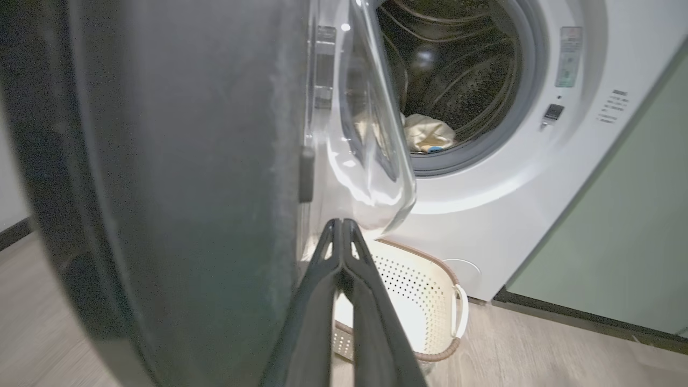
In this image, the depth of the clothes at (428,131) is roughly 53.2 cm.
The basket at (424,279) sits 57.5 cm from the camera.
The distance from the camera to the spot at (418,297) comes out to 59.9 cm.
In camera coordinates, the spot at (602,223) has a depth of 43.9 cm.
The distance from the camera to the spot at (464,262) is 57.2 cm.
When the spot at (513,166) and the spot at (594,78) are compared by camera distance, the farther is the spot at (513,166).
From where the picture was taken, the spot at (508,320) is about 61.9 cm away.
The spot at (506,203) sits 46.8 cm from the camera.
